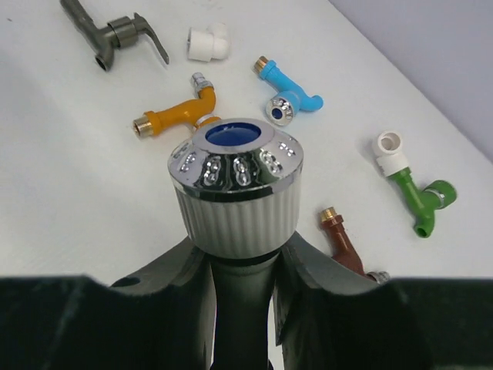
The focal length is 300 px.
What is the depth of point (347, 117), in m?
0.456
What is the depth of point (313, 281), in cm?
7.2
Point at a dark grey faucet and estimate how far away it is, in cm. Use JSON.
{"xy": [115, 35], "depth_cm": 34.6}
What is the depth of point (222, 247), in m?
0.083
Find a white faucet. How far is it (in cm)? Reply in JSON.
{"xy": [235, 185], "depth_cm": 7.2}
